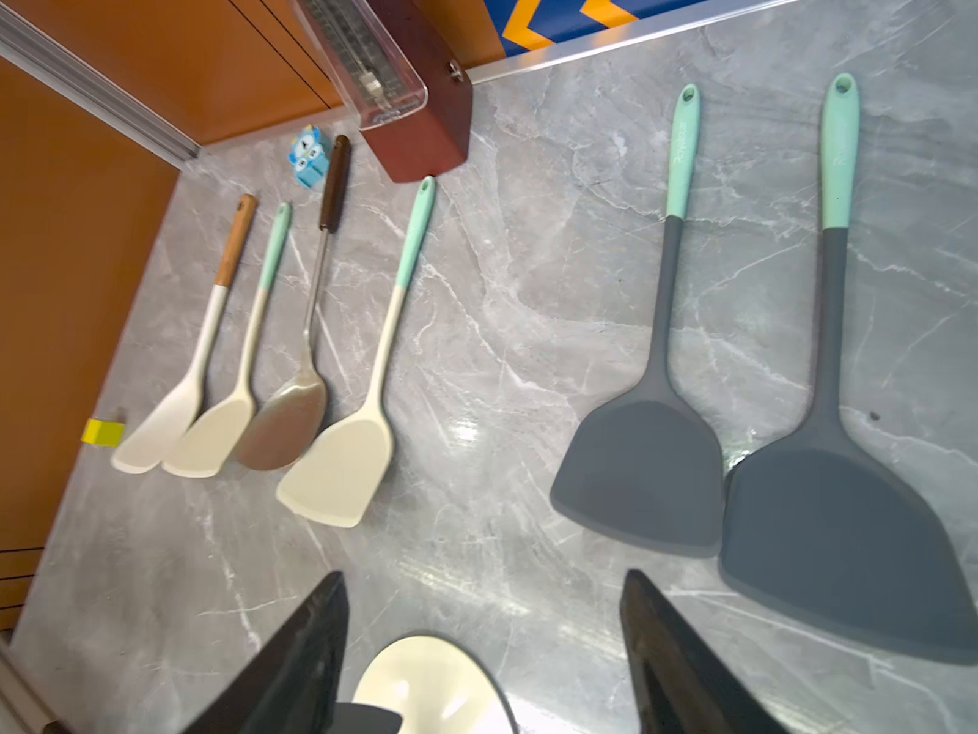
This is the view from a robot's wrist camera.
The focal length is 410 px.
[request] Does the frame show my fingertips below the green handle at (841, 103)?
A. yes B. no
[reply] A.
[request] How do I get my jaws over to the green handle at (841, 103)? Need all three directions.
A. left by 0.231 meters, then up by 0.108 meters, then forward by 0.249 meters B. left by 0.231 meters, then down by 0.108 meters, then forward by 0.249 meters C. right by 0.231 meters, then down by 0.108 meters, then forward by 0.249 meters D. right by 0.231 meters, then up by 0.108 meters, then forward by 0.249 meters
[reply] D.
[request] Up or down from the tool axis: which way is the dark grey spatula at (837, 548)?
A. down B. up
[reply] A.
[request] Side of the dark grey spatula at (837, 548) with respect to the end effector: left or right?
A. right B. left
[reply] A.
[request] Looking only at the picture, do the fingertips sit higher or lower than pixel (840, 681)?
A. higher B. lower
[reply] A.
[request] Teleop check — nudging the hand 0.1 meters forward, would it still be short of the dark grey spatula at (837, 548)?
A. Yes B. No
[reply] B.
